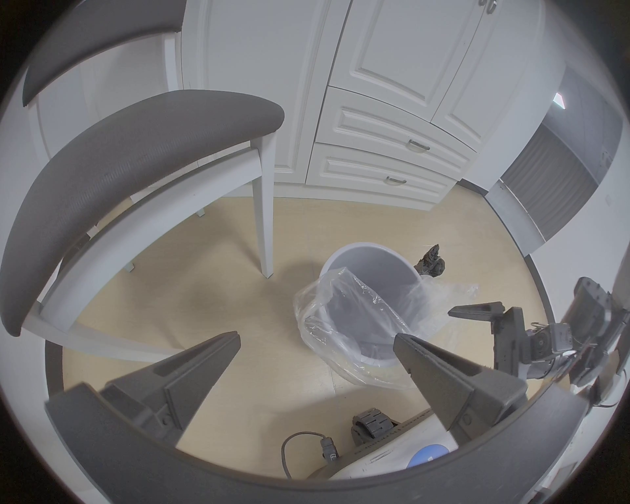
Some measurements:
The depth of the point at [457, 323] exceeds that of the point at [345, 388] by 165mm.
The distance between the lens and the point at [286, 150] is 517mm.
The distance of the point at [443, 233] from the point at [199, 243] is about 1194mm.
